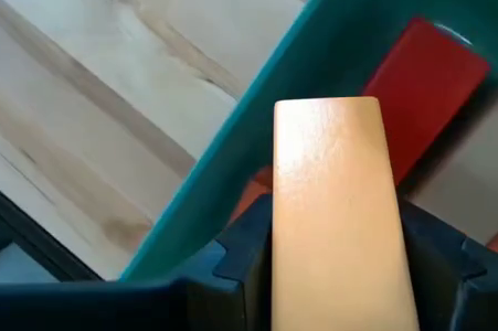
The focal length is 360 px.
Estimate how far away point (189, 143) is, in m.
0.176
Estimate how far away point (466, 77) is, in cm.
11.5
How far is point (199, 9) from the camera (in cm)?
16.2
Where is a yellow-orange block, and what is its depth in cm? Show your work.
Location: (339, 217)
Edges: (272, 220), (400, 220)
Apparent span = 400 − 272 = 128 px
True span ≈ 2.8 cm
Depth = focal length × true span / apparent span = 360 × 2.8 / 128 = 7.9 cm
